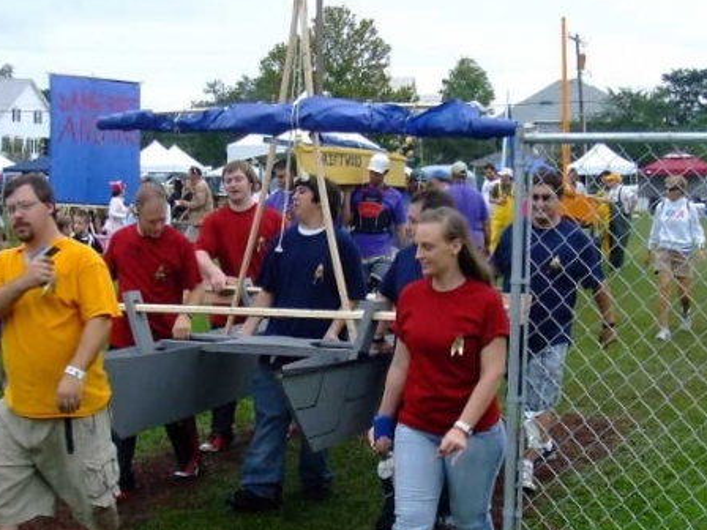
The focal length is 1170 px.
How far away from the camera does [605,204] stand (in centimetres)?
595

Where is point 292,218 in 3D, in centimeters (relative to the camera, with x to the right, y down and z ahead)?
(-36, -28, 699)

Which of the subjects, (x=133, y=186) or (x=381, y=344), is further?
(x=133, y=186)

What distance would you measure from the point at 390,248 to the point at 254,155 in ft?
57.7

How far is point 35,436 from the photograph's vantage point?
4864 mm

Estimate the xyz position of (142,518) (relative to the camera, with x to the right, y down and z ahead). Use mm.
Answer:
(-1157, 1391, 6371)

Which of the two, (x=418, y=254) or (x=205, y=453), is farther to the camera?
(x=205, y=453)

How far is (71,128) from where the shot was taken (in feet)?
30.3

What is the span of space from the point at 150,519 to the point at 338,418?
4.46 ft

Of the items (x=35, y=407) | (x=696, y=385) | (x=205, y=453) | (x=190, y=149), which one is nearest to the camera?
(x=35, y=407)

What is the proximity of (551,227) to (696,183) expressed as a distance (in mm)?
1549

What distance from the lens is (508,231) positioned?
5.84 meters

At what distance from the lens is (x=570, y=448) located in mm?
7859

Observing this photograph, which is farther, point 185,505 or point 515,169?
point 185,505

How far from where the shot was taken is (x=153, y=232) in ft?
22.4

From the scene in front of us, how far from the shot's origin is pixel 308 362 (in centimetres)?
561

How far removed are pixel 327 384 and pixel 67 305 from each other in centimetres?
138

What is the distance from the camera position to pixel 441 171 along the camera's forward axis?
617 inches

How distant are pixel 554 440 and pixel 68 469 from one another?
4043mm

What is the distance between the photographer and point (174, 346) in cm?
631

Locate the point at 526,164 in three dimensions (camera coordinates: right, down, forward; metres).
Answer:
(0.60, -0.35, 4.09)

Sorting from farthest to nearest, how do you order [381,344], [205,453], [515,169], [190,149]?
[190,149], [205,453], [381,344], [515,169]

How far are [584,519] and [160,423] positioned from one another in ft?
7.50
